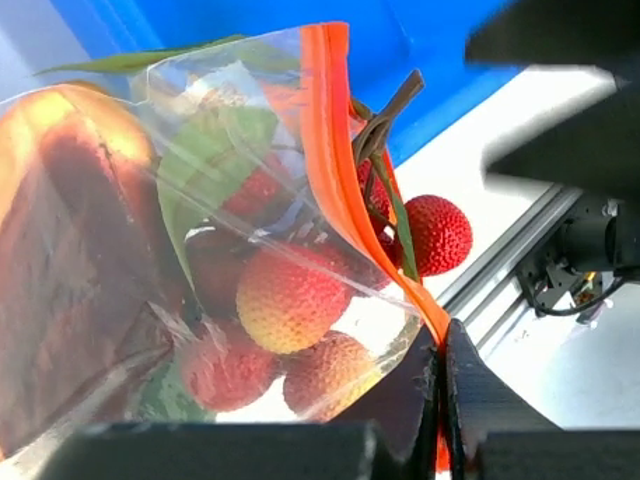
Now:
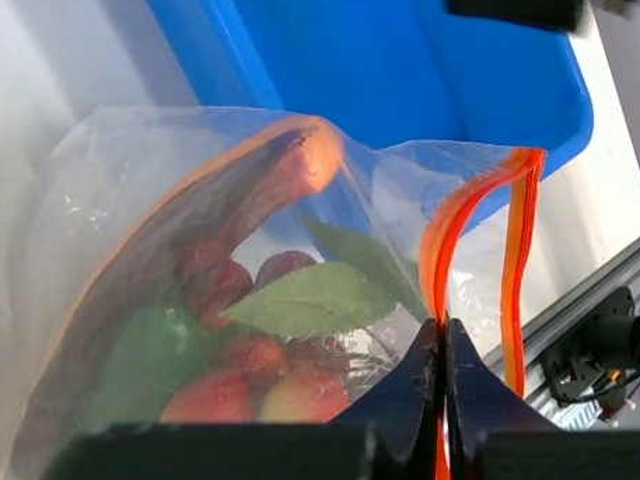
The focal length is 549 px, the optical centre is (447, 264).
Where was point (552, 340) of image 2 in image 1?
[526, 251]
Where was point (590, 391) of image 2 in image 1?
[567, 296]
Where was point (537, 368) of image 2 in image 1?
[512, 281]
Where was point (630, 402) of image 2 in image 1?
[608, 301]
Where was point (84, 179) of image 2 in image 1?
out of view
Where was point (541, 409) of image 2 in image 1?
[520, 321]
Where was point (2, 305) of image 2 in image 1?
out of view
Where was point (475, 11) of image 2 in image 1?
out of view
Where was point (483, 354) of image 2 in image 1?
[457, 275]
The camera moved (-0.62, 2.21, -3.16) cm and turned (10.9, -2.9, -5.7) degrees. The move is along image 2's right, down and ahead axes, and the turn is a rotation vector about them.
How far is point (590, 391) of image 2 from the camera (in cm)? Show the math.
In image 1: (567, 296)
Lens distortion: small
Without the rotation = (567, 296) rotated by (-10.9, 2.9, 5.7) degrees = (592, 418)
Parallax in y = 418 − 391 = 27 px
Pixels from centre = 418 − 264 = 154 px
Depth = (focal length × move down − pixels from centre × move ahead) ÷ parallax = (549 × 2.21 − 154 × (-3.16)) ÷ 27 = (1213.29 − (-486.64)) ÷ 27 = 1699.93 ÷ 27 = 63.0 cm
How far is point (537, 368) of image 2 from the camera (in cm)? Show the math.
In image 1: (512, 281)
Lens distortion: small
Without the rotation = (512, 281) rotated by (-10.9, 2.9, 5.7) degrees = (535, 396)
Parallax in y = 396 − 368 = 28 px
Pixels from centre = 396 − 264 = 132 px
Depth = (focal length × move down − pixels from centre × move ahead) ÷ parallax = (549 × 2.21 − 132 × (-3.16)) ÷ 28 = (1213.29 − (-417.12)) ÷ 28 = 1630.41 ÷ 28 = 58.2 cm
